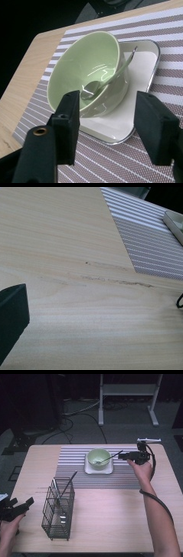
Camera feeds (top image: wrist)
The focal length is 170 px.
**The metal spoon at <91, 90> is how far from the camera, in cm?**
25 cm

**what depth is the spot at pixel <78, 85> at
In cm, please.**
27 cm

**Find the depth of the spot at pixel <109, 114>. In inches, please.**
9 in

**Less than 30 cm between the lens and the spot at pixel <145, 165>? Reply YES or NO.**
YES

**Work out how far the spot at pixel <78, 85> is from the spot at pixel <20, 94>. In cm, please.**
26 cm

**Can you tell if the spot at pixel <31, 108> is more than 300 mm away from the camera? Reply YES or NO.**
YES

